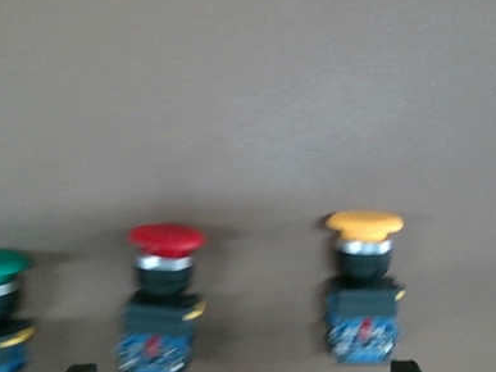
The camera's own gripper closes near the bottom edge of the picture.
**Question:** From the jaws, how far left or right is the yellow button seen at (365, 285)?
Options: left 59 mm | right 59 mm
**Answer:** right 59 mm

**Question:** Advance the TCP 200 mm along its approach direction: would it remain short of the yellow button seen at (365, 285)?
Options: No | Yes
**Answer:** No

